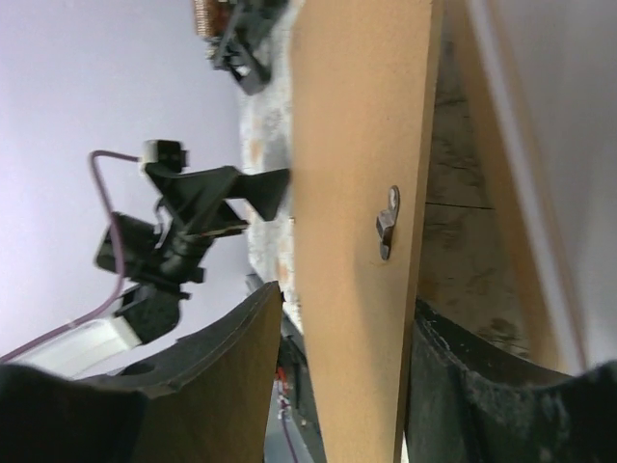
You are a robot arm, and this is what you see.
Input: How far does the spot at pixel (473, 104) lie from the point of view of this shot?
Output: approx. 0.195 metres
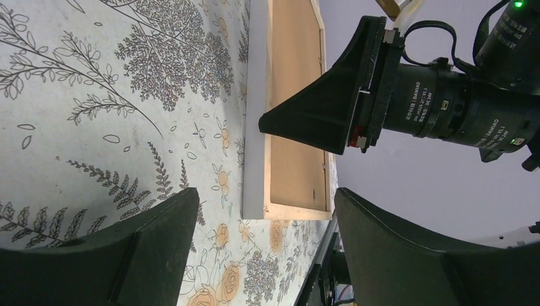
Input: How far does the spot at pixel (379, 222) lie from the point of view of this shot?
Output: approx. 0.093 metres
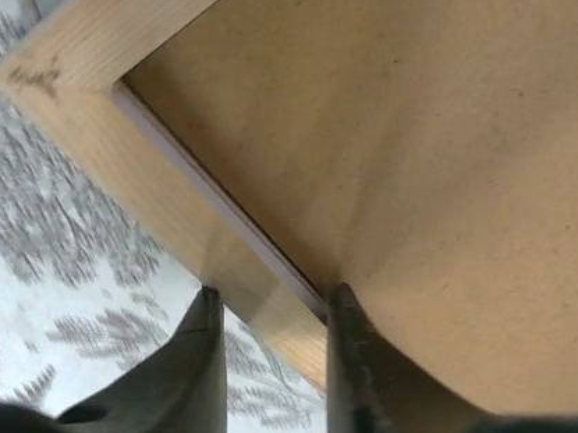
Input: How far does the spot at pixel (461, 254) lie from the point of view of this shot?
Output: approx. 0.150 metres
